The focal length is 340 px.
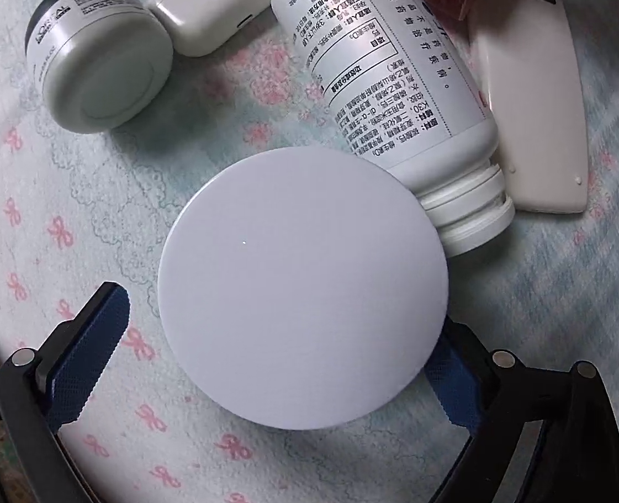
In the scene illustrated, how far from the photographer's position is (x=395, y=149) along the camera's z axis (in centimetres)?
8.4

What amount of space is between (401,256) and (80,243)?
0.13m

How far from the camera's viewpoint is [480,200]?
8.6 cm

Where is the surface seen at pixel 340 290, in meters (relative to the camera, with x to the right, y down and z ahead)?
(0.007, 0.009, 0.075)

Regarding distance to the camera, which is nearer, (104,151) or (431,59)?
(431,59)

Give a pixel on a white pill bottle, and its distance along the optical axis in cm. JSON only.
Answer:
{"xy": [381, 76], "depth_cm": 8.0}

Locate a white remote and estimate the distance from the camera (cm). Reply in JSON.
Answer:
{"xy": [536, 87], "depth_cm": 11.1}

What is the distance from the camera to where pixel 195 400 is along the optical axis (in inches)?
5.01

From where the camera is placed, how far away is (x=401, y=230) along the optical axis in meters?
0.08

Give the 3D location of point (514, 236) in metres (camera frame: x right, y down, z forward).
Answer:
(0.085, -0.003, 0.123)

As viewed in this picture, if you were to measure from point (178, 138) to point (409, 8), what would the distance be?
0.10 m

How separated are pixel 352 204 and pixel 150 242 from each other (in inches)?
3.40

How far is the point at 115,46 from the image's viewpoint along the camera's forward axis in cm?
8.3

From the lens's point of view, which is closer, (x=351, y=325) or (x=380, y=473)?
(x=351, y=325)

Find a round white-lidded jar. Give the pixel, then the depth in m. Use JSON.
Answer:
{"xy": [302, 287], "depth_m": 0.074}

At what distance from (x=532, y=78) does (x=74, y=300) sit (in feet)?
0.73

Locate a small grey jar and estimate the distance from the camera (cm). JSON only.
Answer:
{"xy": [100, 54], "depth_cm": 8.1}

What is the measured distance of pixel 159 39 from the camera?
96 mm

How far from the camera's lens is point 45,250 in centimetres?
12.2

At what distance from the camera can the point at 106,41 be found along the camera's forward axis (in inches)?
3.15
